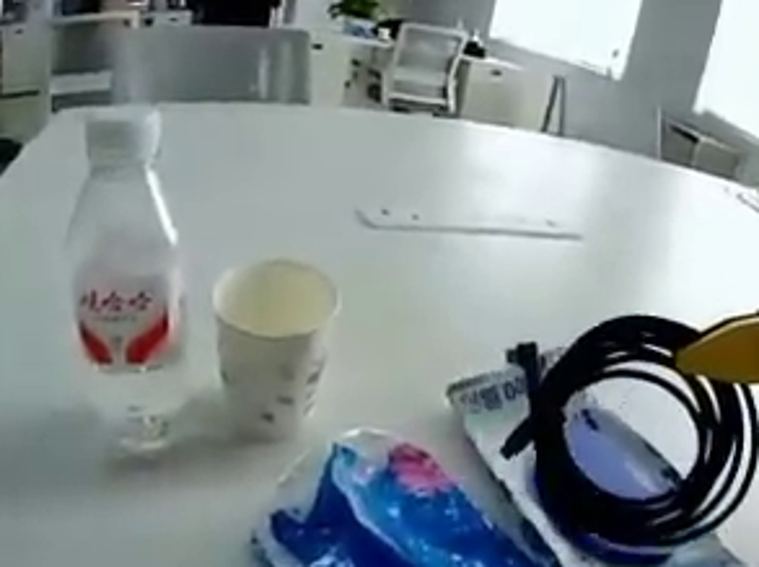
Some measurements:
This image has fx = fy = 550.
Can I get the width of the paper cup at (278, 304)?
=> 5.6cm
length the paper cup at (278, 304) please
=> 10.0cm
